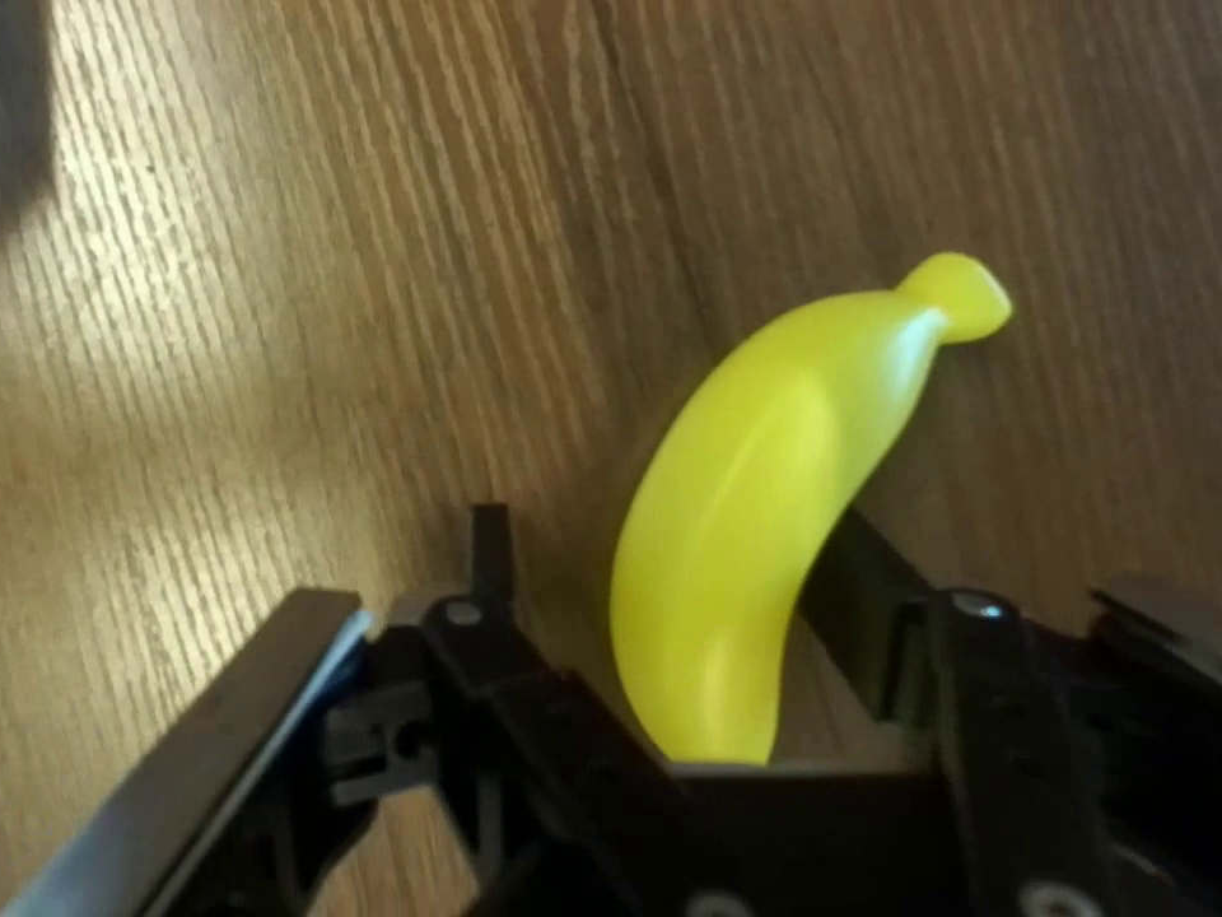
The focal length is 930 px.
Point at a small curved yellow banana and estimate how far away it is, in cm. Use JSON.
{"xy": [791, 422], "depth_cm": 15.0}
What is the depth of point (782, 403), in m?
0.151
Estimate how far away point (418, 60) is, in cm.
17.7
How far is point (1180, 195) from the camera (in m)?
0.173
